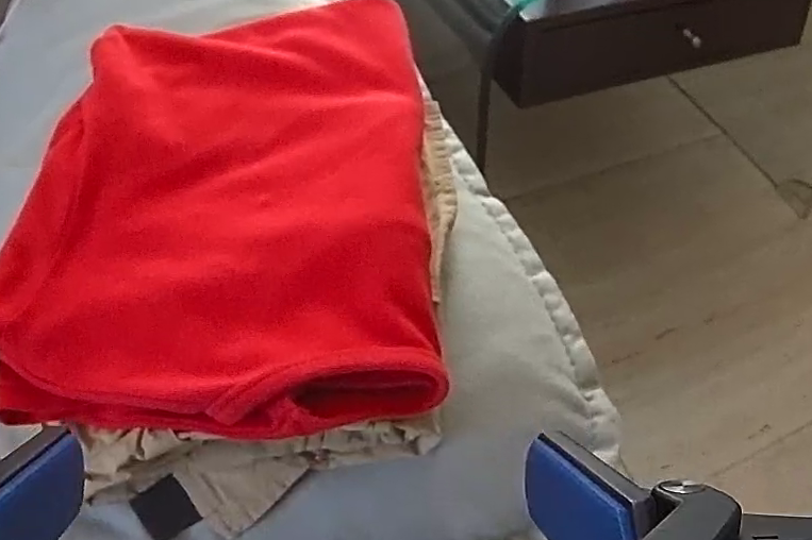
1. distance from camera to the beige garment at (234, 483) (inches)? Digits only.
13.6
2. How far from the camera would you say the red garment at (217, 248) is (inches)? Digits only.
13.7
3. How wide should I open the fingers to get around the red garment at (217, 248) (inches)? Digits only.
7.9
